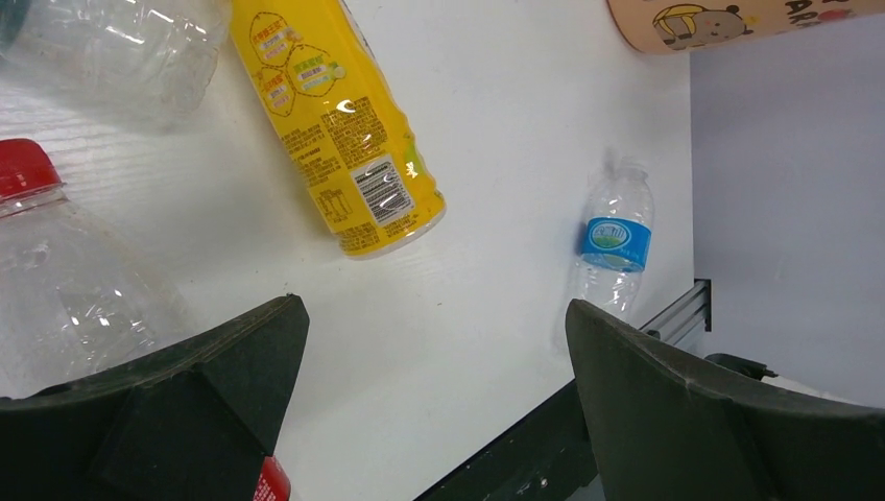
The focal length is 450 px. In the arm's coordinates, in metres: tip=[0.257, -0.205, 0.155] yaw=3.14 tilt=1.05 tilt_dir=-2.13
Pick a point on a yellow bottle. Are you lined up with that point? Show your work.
Yellow bottle: at (339, 120)
Where the gripper would land, going straight down: (266, 272)
Error right in the image ≈ 0.014 m
Error up in the image ≈ 0.077 m
Image right, in the arm's axes = (cos(yaw), sin(yaw)) = (cos(3.14), sin(3.14)) = (-1.000, 0.002)
Image up, in the arm's axes = (-sin(yaw), cos(yaw)) = (-0.002, -1.000)
Move = error right * image right + error up * image up = 0.014 * (-1.000, 0.002) + 0.077 * (-0.002, -1.000) = (-0.014, -0.077) m
New position = tip + move = (0.257, -0.205) + (-0.014, -0.077) = (0.243, -0.282) m
Length of the move = sqrt((-0.014)^2 + (-0.077)^2) = 0.078 m
Lined up (within 0.02 m)? 0.078 >= 0.02, so no
